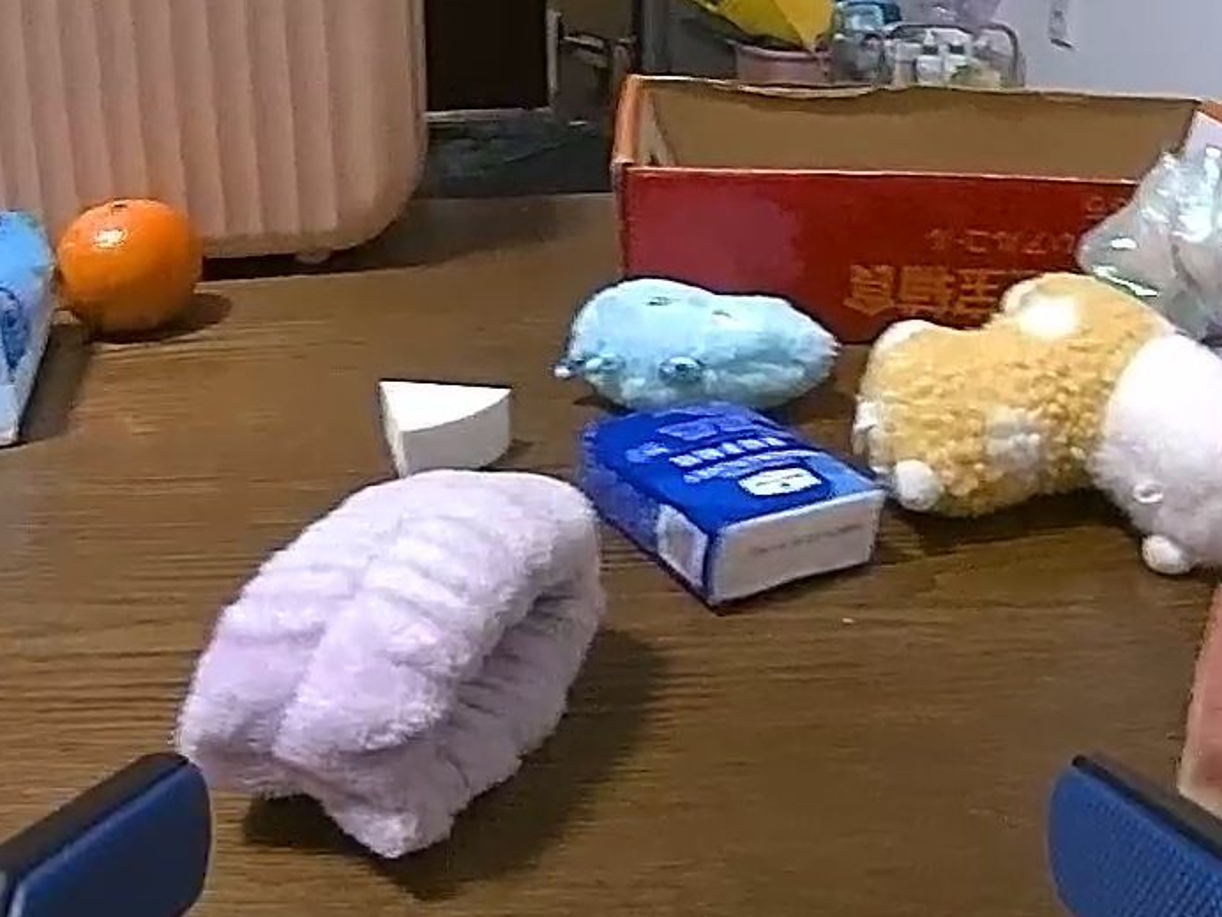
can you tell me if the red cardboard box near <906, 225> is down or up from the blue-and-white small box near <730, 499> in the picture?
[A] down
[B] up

[B]

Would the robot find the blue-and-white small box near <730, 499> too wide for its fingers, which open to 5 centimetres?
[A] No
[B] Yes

[B]

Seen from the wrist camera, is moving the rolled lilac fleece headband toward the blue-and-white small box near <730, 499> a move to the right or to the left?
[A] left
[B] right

[B]

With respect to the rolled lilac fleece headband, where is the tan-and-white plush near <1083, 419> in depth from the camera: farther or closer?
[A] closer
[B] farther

[B]

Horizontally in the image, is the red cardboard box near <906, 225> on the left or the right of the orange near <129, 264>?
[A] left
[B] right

[B]

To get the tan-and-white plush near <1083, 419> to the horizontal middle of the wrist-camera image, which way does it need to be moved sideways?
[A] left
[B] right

[A]

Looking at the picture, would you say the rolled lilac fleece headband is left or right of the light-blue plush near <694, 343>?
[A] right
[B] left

[B]

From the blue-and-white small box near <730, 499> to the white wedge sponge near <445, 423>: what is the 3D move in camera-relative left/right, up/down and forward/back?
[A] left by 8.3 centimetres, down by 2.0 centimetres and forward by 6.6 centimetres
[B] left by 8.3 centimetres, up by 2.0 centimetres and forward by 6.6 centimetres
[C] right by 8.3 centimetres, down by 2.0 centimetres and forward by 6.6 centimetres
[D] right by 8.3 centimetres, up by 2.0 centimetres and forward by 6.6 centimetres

[B]

